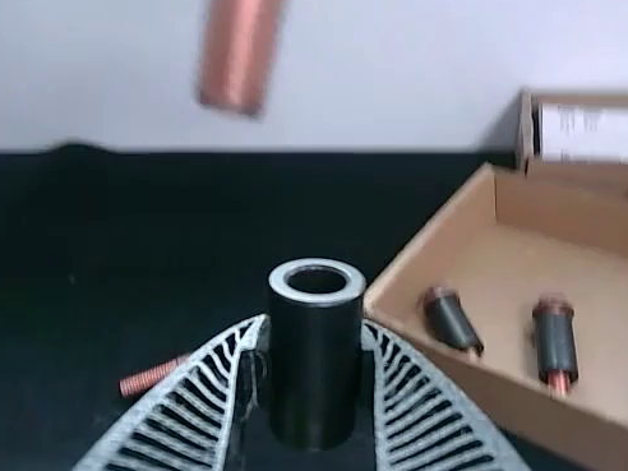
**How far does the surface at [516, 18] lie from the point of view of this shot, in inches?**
16.1

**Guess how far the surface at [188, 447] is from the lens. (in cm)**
9.2

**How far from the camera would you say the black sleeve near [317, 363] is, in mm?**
117

